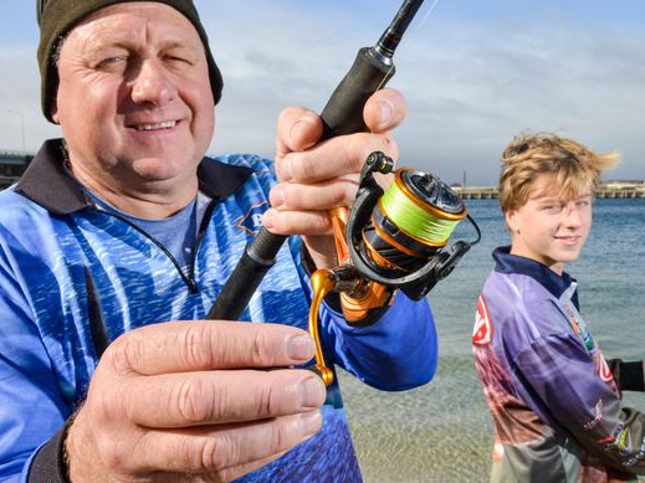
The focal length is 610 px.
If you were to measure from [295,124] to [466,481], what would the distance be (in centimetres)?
537

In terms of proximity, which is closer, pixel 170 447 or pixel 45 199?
pixel 170 447

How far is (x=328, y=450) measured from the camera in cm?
208

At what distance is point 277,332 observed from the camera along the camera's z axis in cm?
103

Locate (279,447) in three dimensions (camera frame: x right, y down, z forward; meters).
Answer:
(-0.08, 0.36, 1.05)

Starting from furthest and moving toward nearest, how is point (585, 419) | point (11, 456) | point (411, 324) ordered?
point (585, 419)
point (411, 324)
point (11, 456)

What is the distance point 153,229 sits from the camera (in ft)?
6.93

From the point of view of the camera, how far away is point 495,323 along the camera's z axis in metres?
2.91

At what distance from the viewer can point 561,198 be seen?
308cm

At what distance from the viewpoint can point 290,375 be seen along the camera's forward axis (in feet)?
3.38

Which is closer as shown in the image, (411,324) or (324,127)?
(324,127)

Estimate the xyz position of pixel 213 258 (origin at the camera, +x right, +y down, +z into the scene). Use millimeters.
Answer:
(-383, 61, 2135)

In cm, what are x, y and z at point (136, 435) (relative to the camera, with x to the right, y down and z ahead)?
(-32, 33, 104)

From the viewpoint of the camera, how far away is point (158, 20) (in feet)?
6.71

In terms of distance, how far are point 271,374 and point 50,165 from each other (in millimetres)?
1461

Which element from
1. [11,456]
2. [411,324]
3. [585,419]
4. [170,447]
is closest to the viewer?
[170,447]

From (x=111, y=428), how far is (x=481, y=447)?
640cm

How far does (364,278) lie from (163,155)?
95cm

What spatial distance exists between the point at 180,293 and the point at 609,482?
6.79 feet

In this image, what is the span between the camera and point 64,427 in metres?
1.27

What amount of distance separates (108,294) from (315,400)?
3.51 ft

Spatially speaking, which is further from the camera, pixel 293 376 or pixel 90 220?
pixel 90 220

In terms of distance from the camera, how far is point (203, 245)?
2.16 meters
